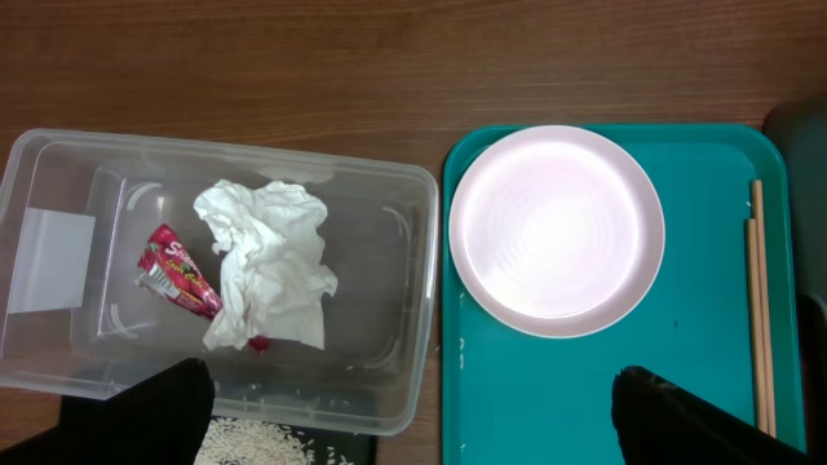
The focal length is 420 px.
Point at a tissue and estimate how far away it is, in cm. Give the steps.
Pixel: (262, 220)
Endpoints: (261, 189), (271, 337)
Span in the image = sqrt((271 - 261)^2 + (337 - 189)^2) = 148 px
Real span: about 12.5 cm
Distance = focal length * real span / span in the image = 420 * 12.5 / 148 = 35.5 cm
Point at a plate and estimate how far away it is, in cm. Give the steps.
Pixel: (558, 230)
Endpoints: (480, 155), (632, 307)
Span in the image = sqrt((632 - 480)^2 + (307 - 155)^2) = 215 px
Real span: about 18.8 cm
Distance = focal length * real span / span in the image = 420 * 18.8 / 215 = 36.7 cm
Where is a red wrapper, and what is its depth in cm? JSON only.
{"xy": [171, 278], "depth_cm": 35.2}
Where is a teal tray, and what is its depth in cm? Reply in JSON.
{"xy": [526, 393], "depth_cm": 37.2}
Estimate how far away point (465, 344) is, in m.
0.38
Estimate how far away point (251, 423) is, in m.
0.37
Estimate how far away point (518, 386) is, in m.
0.37
